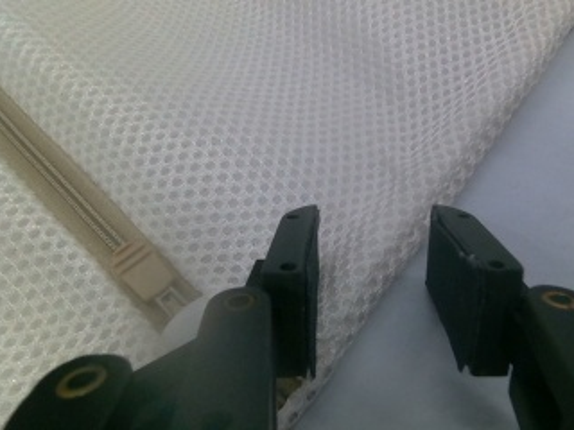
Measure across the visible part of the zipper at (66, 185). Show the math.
Actual size: about 1.4 cm
Edge pixels: (46, 204), (81, 172)
Apparent size = sqrt((81 - 46)^2 + (204 - 172)^2) = 47 px
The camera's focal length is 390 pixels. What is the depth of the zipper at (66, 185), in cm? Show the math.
Distance from the camera = focal length * actual size / apparent size = 390 * 1.4 / 47 = 11.6 cm
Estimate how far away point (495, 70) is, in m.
0.148
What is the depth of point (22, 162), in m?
0.128
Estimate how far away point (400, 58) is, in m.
0.159
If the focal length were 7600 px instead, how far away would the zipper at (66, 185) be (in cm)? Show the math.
Distance from the camera = focal length * actual size / apparent size = 7600 * 1.4 / 47 = 226.4 cm
